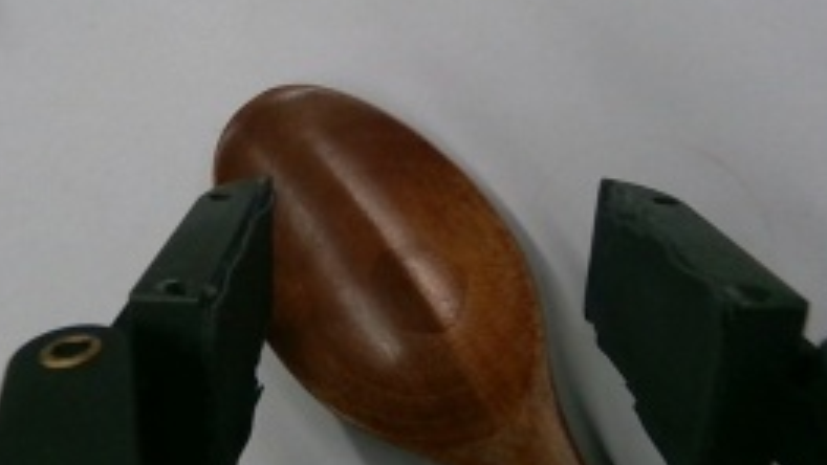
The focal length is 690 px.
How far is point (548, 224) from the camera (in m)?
0.116
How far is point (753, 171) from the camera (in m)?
0.113
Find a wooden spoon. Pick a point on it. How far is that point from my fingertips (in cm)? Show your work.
Where the fingertips would meet: at (418, 216), depth ~ 11.2 cm
Wooden spoon: at (407, 337), depth ~ 8.2 cm
Forward = object depth - fingertip depth = 8.2 - 11.2 = -3.0 cm
Right of the fingertips ~ -0.4 cm
Down from the fingertips ~ 1.3 cm
Total distance = sqrt(forward**2 + right**2 + down**2) = sqrt((-3.0)**2 + (-0.4)**2 + 1.3**2) = 3.3 cm
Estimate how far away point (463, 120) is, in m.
0.128
